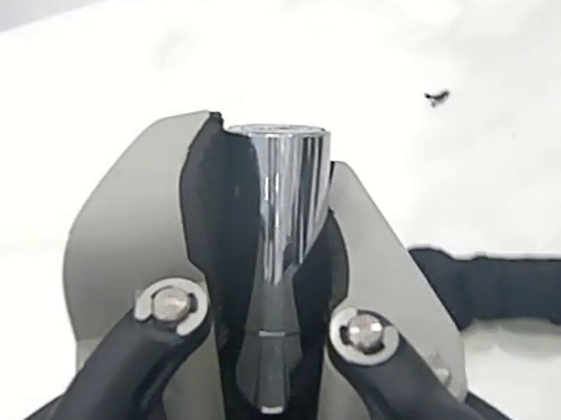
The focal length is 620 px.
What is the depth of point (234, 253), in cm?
10.3
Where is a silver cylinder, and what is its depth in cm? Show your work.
Position in the image: (295, 166)
Edges: (281, 126), (286, 406)
Apparent size = sqrt((286 - 281)**2 + (406 - 126)**2) = 280 px
Actual size ~ 4.8 cm
Depth = focal length * actual size / apparent size = 620 * 4.8 / 280 = 10.6 cm
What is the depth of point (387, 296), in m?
0.098
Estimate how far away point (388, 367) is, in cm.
8.4
